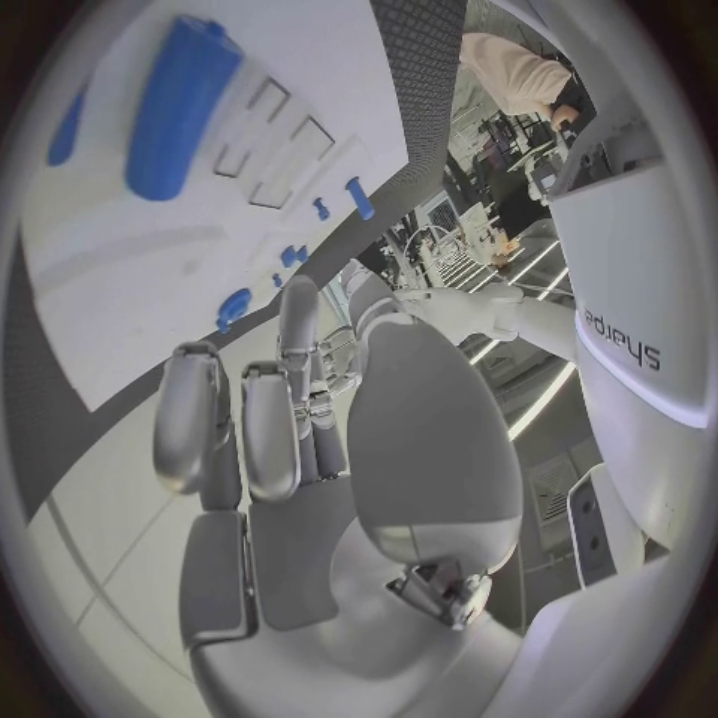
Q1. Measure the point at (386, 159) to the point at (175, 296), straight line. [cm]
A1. 29.0 centimetres

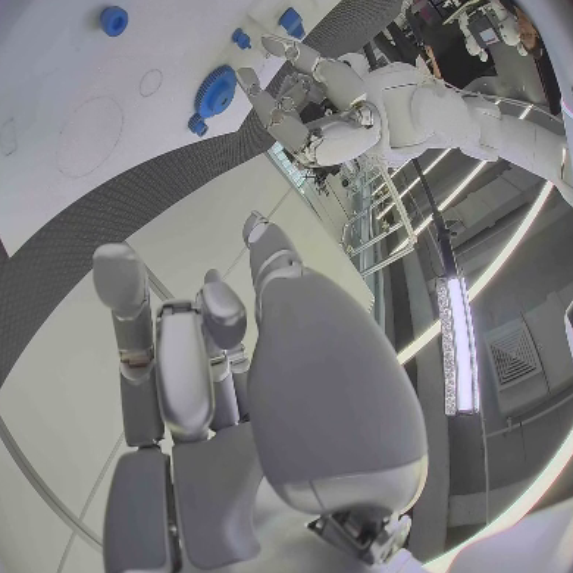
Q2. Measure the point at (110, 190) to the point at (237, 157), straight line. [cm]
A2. 40.7 centimetres

